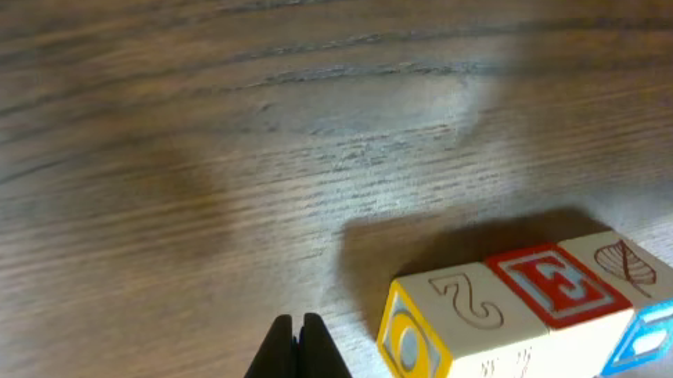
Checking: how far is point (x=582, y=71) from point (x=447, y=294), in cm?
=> 7 cm
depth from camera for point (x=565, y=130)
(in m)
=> 0.13 m
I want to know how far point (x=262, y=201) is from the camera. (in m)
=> 0.10 m
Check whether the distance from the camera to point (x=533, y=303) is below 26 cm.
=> yes
